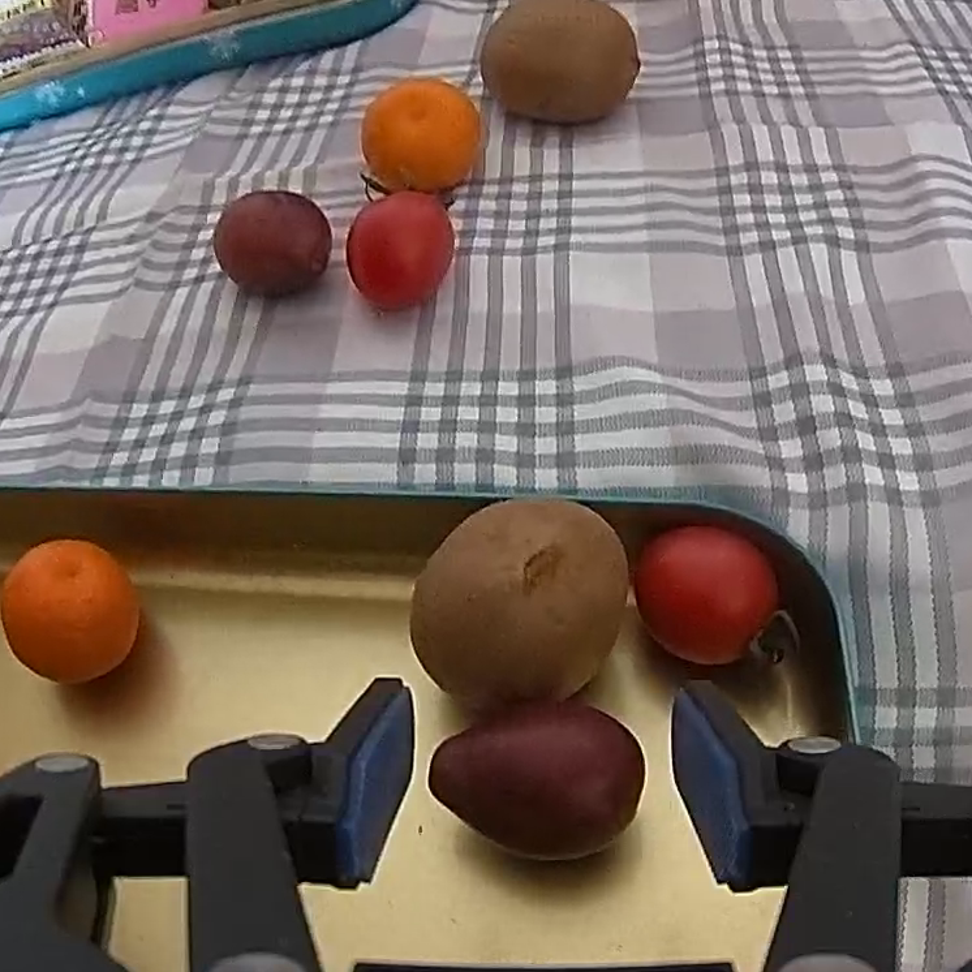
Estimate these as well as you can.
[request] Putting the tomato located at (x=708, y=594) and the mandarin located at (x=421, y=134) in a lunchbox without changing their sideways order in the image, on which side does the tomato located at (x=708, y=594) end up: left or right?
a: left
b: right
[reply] b
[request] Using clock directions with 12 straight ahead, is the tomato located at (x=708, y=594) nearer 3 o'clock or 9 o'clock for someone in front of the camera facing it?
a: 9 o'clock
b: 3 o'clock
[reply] a
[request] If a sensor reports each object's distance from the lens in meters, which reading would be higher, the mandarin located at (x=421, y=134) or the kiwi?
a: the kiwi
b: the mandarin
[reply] b
